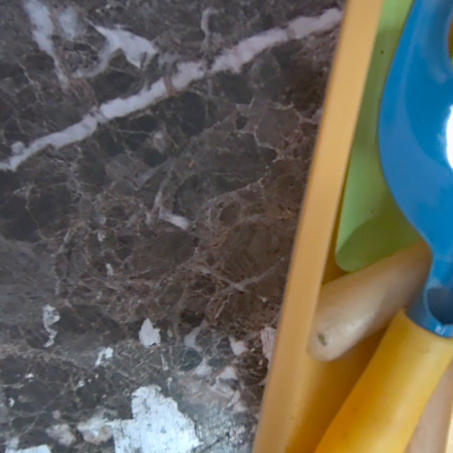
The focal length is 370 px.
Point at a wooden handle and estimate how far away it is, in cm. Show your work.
Position in the image: (360, 300)
Edge pixels: (350, 274), (385, 324)
Apparent size = sqrt((385 - 350)**2 + (324 - 274)**2) = 61 px
Real size ~ 1.8 cm
Depth = focal length * real size / apparent size = 370 * 1.8 / 61 = 10.9 cm
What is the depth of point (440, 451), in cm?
11.9
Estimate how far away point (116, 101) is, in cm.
12.6
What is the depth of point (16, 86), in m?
0.125
